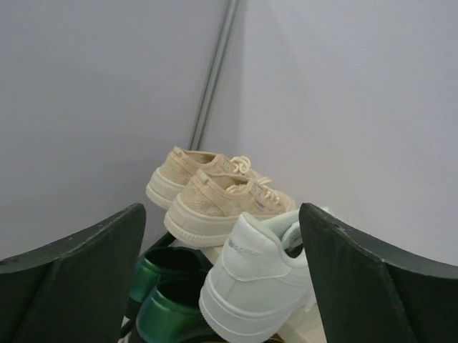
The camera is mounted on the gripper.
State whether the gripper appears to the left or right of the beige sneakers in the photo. right
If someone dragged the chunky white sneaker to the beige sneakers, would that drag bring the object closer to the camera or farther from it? farther
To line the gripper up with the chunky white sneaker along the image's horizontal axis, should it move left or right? right
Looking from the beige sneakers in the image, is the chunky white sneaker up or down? down
